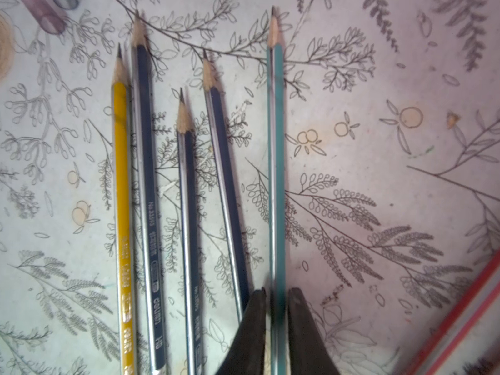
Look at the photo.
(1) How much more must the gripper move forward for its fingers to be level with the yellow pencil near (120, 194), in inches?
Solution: 1.1in
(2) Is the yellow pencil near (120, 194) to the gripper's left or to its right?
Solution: left
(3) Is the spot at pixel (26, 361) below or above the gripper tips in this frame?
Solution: below
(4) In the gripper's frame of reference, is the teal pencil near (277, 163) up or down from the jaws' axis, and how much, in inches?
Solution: 2.1in up
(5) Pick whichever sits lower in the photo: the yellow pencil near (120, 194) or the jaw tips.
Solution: the jaw tips
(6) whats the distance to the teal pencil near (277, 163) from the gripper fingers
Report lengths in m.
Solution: 0.059m
